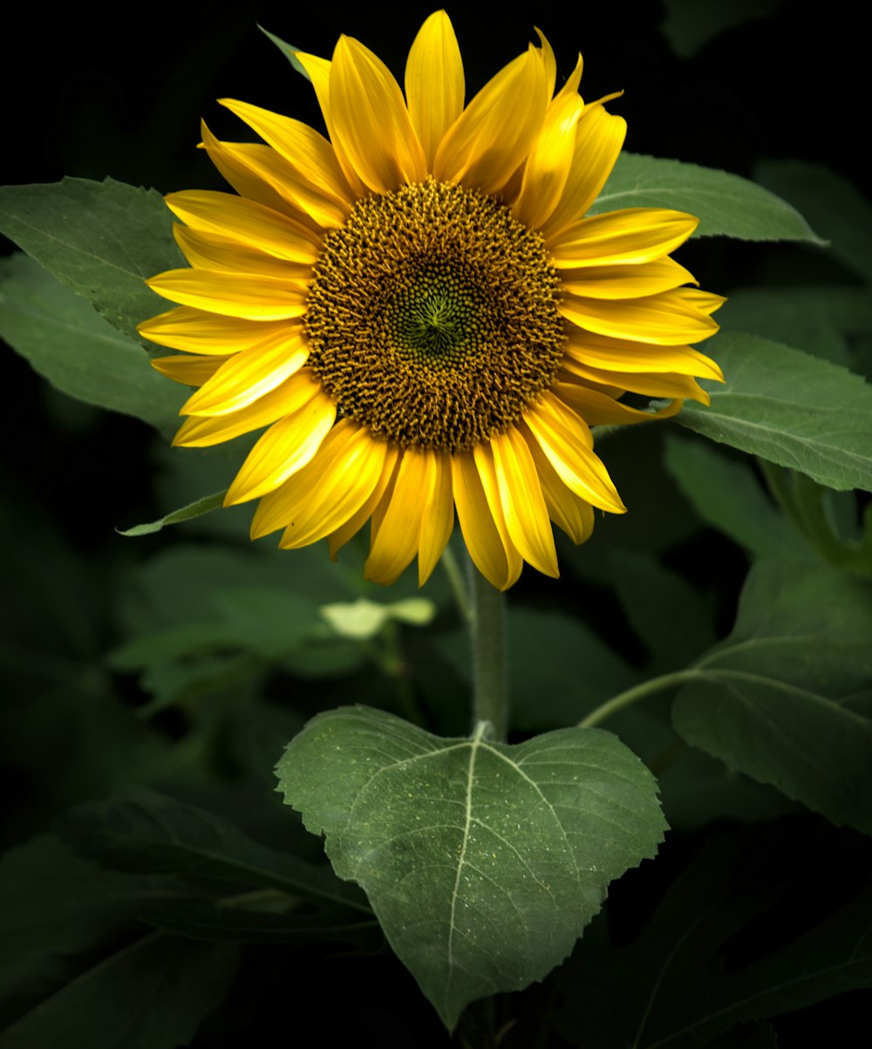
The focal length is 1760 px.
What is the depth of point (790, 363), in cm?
52.1
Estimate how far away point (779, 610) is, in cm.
58.4
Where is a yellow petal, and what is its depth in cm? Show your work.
Location: (637, 356)
Edge pixels: (563, 345), (718, 368)
Apparent span = √((718 − 563)² + (368 − 345)²) = 157 px
Actual span ≈ 4.3 cm
Distance = focal length × actual span ÷ apparent span = 1760 × 4.3 ÷ 157 = 48.2 cm
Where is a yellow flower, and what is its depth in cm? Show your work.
Location: (425, 309)
Edge pixels: (253, 536), (609, 96)
Apparent span = √((609 − 253)² + (536 − 96)²) = 566 px
Actual span ≈ 15.6 cm
Distance = focal length × actual span ÷ apparent span = 1760 × 15.6 ÷ 566 = 48.5 cm
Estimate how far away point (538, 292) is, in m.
0.484
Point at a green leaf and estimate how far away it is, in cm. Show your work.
Location: (473, 840)
Edge pixels: (280, 789), (651, 855)
Apparent span = √((651 − 280)² + (855 − 789)²) = 377 px
Actual span ≈ 9.7 cm
Distance = focal length × actual span ÷ apparent span = 1760 × 9.7 ÷ 377 = 45.3 cm
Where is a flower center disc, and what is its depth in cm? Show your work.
Location: (434, 316)
Edge pixels: (403, 187), (464, 447)
Apparent span = √((464 − 403)² + (447 − 187)²) = 267 px
Actual span ≈ 7.5 cm
Distance = focal length × actual span ÷ apparent span = 1760 × 7.5 ÷ 267 = 49.4 cm
